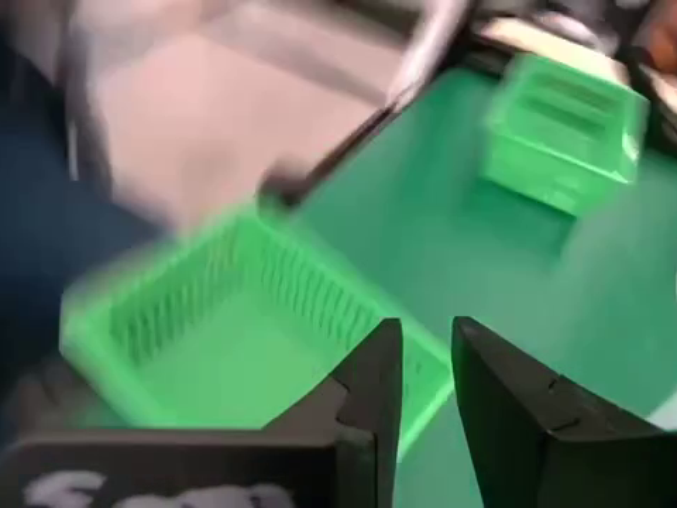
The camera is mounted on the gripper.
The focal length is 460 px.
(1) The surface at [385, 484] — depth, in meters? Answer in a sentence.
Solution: From the viewpoint of this photo, the surface at [385, 484] is 0.07 m away.
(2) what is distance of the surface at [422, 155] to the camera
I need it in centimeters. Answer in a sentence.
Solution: Looking through the camera, the surface at [422, 155] is about 41 cm away.
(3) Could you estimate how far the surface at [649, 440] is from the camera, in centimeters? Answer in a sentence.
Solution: The surface at [649, 440] has a depth from the camera of 4 cm.
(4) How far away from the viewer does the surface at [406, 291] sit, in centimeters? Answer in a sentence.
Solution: The surface at [406, 291] lies at roughly 31 cm from the camera.
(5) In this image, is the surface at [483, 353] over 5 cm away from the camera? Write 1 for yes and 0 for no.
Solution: 1
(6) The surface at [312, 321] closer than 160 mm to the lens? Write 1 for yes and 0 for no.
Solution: 0
